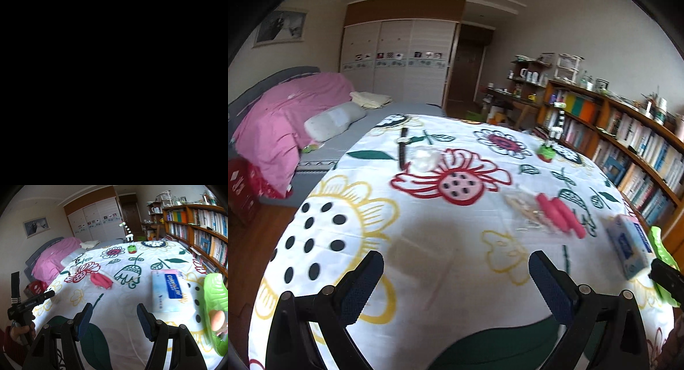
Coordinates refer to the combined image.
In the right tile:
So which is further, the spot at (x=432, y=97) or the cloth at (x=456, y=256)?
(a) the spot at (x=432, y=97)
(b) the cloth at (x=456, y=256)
(a)

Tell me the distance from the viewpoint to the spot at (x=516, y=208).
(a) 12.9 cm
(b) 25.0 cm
(b)

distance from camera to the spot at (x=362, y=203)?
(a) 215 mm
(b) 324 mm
(a)

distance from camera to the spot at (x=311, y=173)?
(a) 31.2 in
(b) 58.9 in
(a)

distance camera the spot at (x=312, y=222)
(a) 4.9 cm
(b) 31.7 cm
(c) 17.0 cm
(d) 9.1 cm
(c)

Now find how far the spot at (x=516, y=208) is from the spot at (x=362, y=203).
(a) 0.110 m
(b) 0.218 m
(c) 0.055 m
(b)

